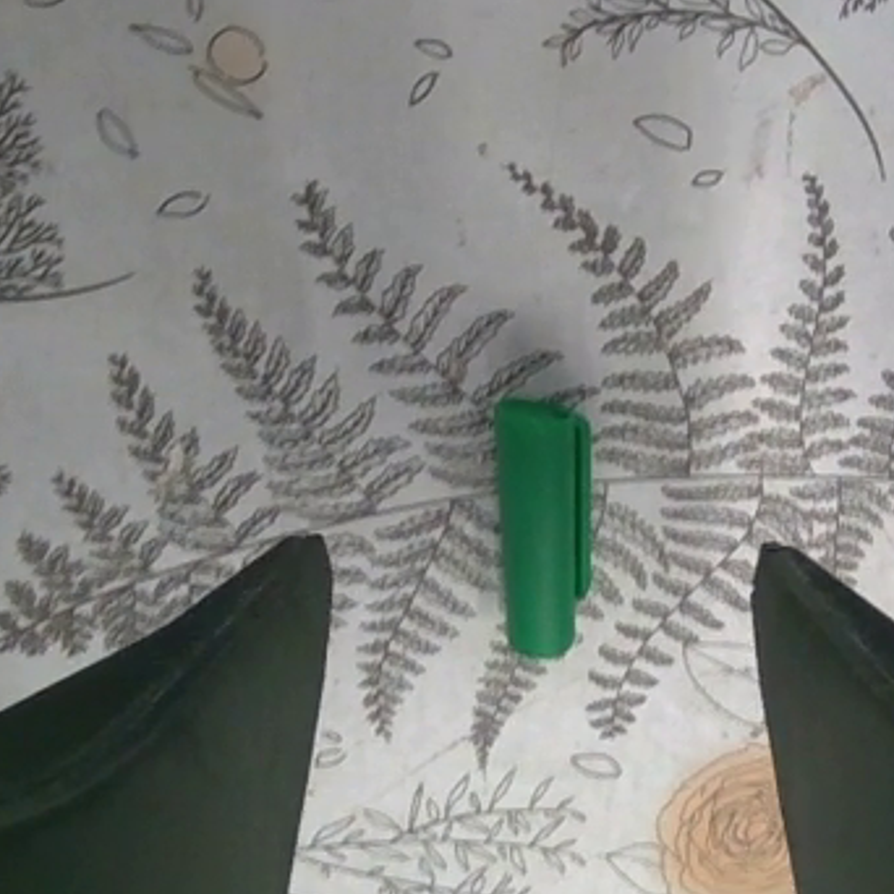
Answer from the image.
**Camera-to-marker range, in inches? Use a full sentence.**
From the lens, the marker is about 6.4 in away.

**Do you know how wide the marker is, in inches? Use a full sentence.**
A grasp on the marker requires a jaw opening of about 0.5 in.

